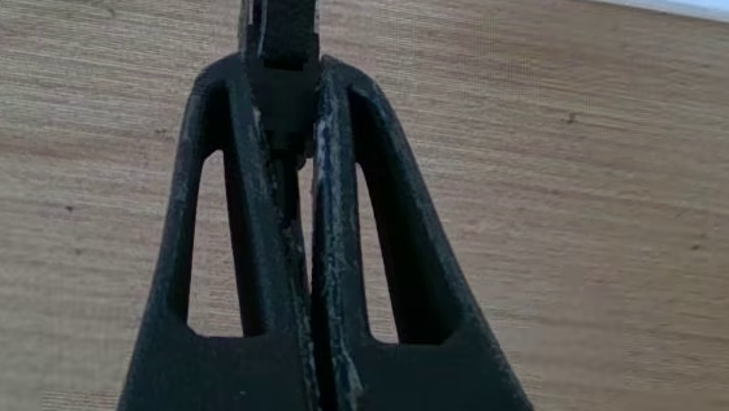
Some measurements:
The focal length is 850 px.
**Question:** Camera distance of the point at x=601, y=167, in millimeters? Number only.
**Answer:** 185

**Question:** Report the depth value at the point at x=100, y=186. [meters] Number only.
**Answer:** 0.149

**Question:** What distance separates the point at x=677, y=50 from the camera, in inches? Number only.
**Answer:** 7.9

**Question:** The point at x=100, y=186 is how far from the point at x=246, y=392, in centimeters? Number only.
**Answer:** 8.1

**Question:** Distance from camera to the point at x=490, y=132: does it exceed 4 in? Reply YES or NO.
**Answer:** YES

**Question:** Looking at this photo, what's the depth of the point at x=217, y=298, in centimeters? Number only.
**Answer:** 15.3

